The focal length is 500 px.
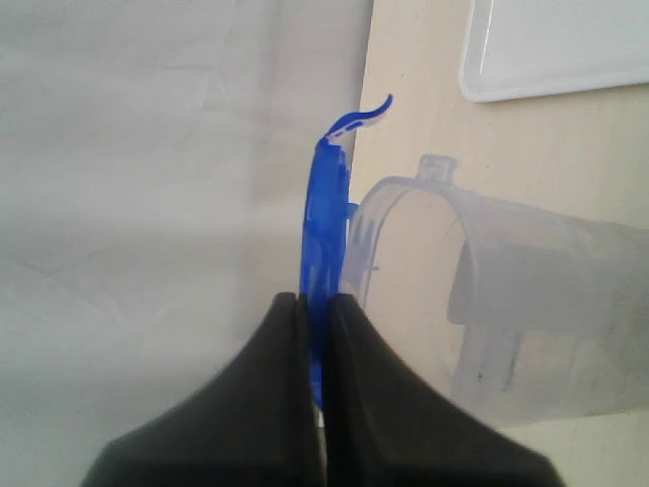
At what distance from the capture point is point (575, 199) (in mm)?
296

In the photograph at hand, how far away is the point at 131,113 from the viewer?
1.686 ft

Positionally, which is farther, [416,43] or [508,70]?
[416,43]

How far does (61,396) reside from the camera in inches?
20.04

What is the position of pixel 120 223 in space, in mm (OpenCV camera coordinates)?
(-209, 3, 518)

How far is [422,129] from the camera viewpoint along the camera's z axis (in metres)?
0.460

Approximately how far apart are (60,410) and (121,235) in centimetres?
18.5

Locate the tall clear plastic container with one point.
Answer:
(506, 305)

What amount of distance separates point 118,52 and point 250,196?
196 millimetres

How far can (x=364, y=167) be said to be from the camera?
566 millimetres

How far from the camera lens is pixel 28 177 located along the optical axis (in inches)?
19.25

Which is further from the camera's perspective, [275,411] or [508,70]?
[508,70]

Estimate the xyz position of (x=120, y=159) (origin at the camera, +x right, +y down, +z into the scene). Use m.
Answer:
(-0.207, -0.062, 0.514)

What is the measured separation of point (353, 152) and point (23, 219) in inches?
13.97

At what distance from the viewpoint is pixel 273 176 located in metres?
0.566

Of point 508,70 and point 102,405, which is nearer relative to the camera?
point 508,70

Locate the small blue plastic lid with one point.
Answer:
(327, 222)

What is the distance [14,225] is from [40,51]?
17.0 centimetres

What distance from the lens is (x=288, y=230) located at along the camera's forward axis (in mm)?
576
